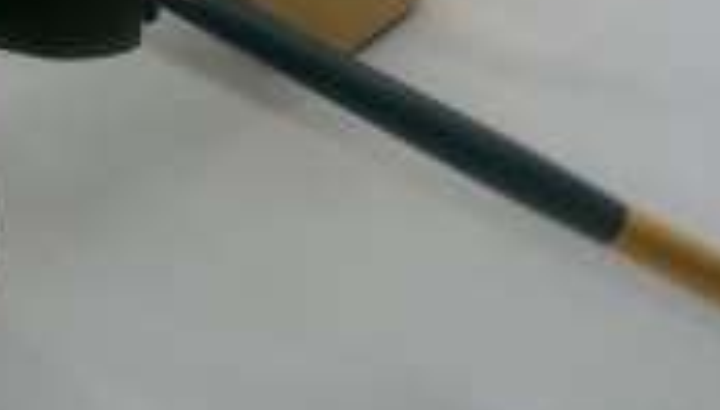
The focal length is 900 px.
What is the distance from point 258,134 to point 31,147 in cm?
7.7

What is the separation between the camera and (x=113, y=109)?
0.300 metres

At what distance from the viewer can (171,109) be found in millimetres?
295

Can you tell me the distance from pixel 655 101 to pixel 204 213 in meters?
0.135

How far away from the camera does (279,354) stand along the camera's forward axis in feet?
0.726

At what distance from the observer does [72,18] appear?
119mm

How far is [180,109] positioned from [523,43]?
11.4 cm

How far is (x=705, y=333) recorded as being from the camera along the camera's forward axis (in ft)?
0.679

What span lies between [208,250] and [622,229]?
5.03 inches

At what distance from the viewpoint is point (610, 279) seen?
221 millimetres

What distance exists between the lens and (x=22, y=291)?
9.81 inches

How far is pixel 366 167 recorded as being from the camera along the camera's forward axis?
26.2 cm

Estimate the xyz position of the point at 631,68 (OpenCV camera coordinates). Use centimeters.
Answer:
(8.3, -4.2, 27.3)

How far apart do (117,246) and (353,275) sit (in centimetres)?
7.0

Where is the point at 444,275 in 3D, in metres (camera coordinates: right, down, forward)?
(0.021, 0.017, 0.229)

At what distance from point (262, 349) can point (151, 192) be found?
0.071 metres

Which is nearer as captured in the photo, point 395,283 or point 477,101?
point 395,283

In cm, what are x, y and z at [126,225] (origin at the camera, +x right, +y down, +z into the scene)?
(-6.7, 0.5, 26.0)

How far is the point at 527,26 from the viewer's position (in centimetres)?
29.5
